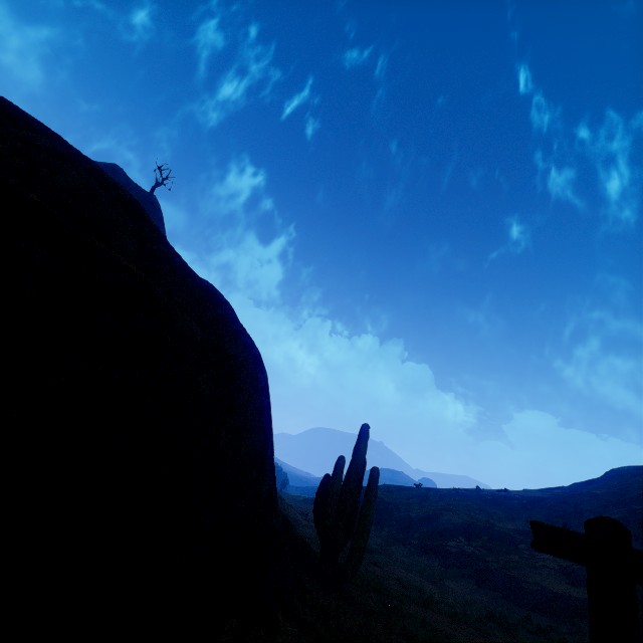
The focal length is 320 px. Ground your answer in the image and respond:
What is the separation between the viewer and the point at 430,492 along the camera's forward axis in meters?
36.9

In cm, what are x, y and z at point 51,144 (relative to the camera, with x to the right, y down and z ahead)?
(-529, -348, 631)

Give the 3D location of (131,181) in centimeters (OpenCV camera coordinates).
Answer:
(-1739, -1280, 2936)

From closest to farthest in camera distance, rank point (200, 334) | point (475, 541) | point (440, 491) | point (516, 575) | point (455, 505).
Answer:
point (200, 334) → point (516, 575) → point (475, 541) → point (455, 505) → point (440, 491)

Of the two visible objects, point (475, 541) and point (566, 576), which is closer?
point (566, 576)

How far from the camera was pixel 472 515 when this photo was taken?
2756 cm

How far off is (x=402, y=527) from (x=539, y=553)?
32.0 ft

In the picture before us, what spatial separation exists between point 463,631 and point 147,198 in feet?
110

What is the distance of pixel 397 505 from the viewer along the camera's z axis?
32.5 m

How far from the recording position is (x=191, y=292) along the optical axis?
26.1 feet

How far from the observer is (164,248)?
8.04 meters

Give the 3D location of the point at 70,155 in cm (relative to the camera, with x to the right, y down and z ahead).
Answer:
(-523, -347, 671)

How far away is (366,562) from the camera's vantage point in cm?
1435

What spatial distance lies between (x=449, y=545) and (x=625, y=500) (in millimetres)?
17299

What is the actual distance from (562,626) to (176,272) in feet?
62.7

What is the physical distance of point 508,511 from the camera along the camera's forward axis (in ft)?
104

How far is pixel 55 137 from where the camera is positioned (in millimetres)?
6688

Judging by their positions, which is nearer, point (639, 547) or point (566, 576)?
point (566, 576)

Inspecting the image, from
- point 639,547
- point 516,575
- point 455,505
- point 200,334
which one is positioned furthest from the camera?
point 455,505

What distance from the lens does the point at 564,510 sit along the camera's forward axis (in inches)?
1158

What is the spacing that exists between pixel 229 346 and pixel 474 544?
23704 mm

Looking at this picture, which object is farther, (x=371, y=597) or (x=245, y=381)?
(x=371, y=597)

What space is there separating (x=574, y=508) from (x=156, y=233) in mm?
39336
